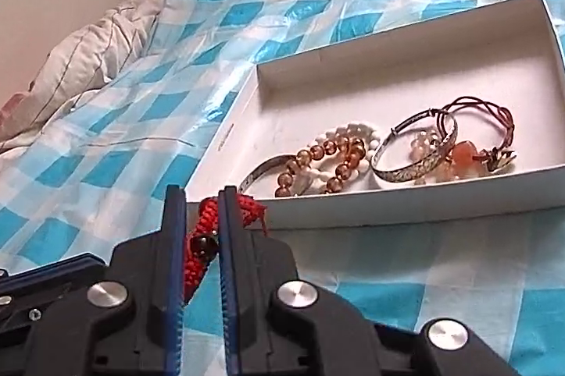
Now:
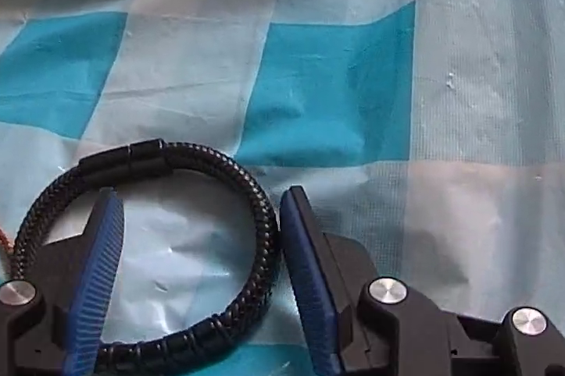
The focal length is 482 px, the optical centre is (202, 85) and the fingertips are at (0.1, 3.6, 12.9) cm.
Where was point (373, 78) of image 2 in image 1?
out of view
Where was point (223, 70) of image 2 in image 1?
[494, 326]
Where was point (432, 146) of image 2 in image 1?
out of view
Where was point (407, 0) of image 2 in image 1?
out of view
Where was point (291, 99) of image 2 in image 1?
[538, 343]
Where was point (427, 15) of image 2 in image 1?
out of view
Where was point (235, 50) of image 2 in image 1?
[502, 311]
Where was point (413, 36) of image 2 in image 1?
out of view
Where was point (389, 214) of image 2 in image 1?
out of view
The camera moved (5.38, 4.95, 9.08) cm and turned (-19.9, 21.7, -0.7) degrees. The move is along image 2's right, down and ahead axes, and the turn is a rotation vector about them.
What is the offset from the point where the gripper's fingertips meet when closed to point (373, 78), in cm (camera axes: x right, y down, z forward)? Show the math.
Same point in image 1: out of view, so can't triangulate
Depth ≈ 13.8 cm
Right of the camera ≈ 5.1 cm
Down from the camera ≈ -0.2 cm
From the fingertips = (right, down, depth) - fingertips = (5.1, -0.2, 13.8) - (0.1, 3.6, 12.9) = (5.0, -3.8, 0.9) cm
If I closed now, would that point be between the fingertips? no
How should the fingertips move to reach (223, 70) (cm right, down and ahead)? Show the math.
Same point in image 1: (494, 326)
Lens distortion: too large to triangulate
Depth ≈ 16.5 cm
Right of the camera = (x - centre x) · depth / focal length = (223 - 202) · 16.5 / 482 = 0.7 cm
Down from the camera = (y - centre y) · depth / focal length = (70 - 85) · 16.5 / 482 = -0.5 cm
From the fingertips = (right, down, depth) - fingertips = (0.7, -0.5, 16.5) - (0.1, 3.6, 12.9) = (0.6, -4.1, 3.6) cm
If I closed now, would that point be between the fingertips? no
